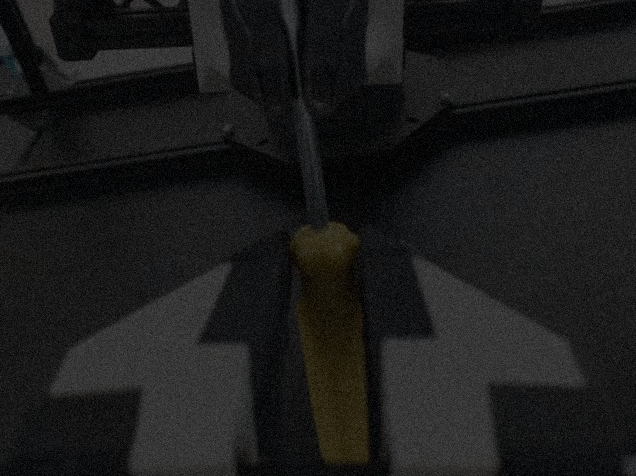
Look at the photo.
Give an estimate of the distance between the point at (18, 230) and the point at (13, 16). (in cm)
About 25.7cm apart.

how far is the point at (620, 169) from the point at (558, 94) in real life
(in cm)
Close to 10.2cm.

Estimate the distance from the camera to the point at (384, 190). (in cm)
Its depth is about 53.5cm.

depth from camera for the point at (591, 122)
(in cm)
The point at (591, 122) sits about 56.9cm away.

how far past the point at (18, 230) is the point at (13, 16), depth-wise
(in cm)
Around 11.9cm, I think.

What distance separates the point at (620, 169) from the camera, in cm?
51.2cm from the camera.

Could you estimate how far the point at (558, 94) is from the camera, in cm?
Roughly 58.1cm from the viewpoint.

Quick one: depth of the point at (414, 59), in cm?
I'd say 63.9cm.

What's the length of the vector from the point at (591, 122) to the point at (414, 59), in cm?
Estimated: 17.2cm.

